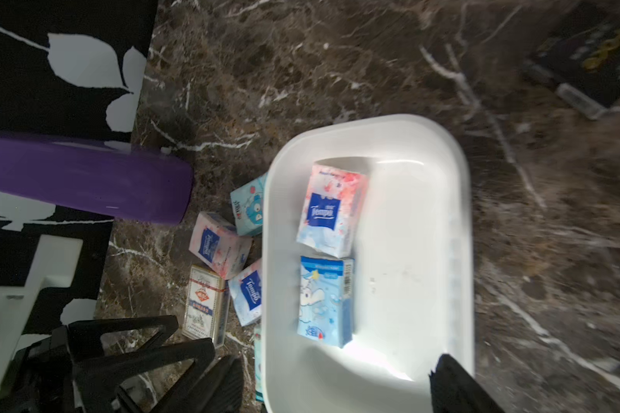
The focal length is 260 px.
Q1. Euclidean distance, fingertips → the box seen at (219, 247)?
A1. 25.0 centimetres.

Q2. How far is the light-blue cartoon pack seen at (325, 310) in front of your fingers, counting only the gripper's forward direction?
A2. 11.4 centimetres.

Q3. How much do the fingers need to go left or right to get in line with the light-blue cartoon pack seen at (325, 310)?
A3. Left: 0.8 centimetres.

